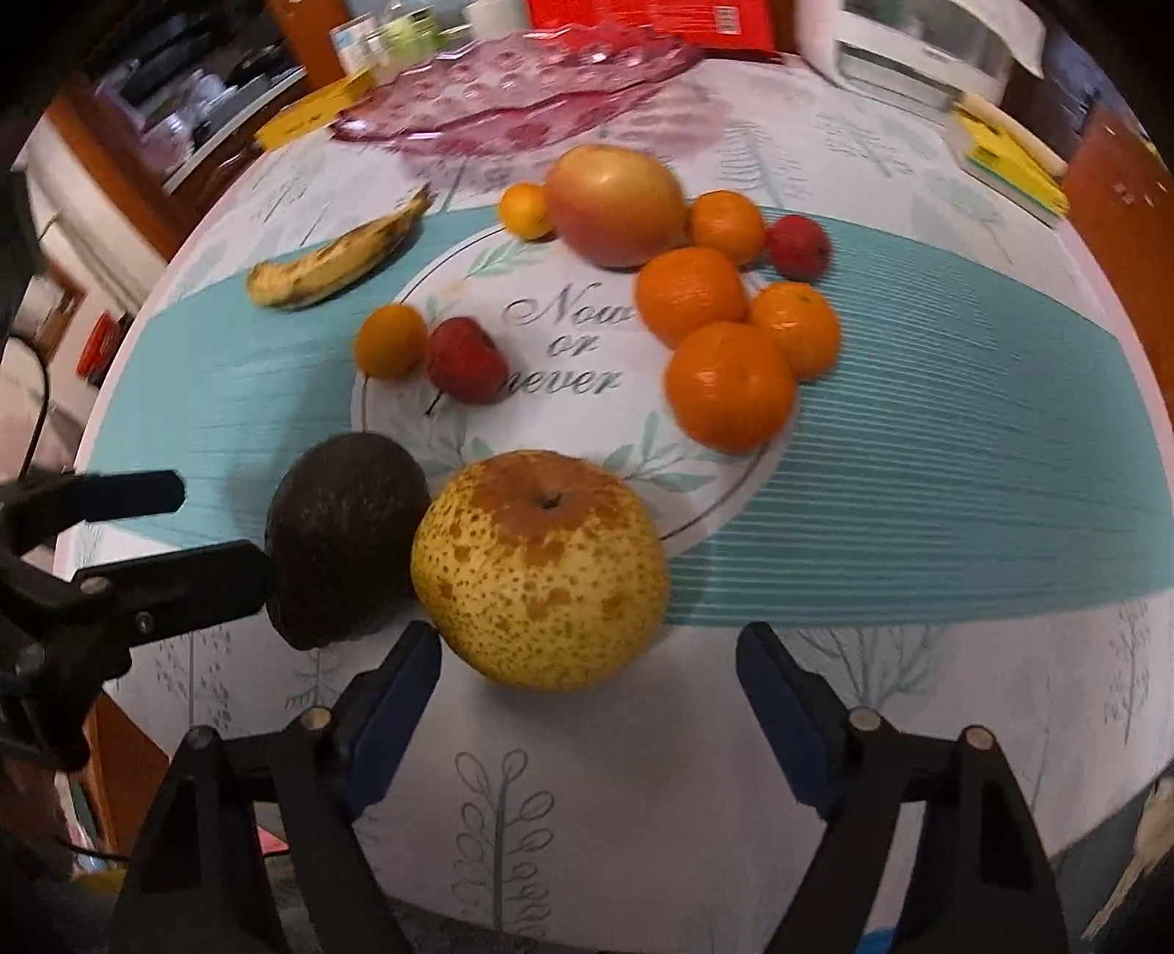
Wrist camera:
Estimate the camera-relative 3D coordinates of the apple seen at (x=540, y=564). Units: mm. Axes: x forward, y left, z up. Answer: [96, 10, -13]
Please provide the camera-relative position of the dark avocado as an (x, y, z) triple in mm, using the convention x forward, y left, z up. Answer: [119, 71, -1]
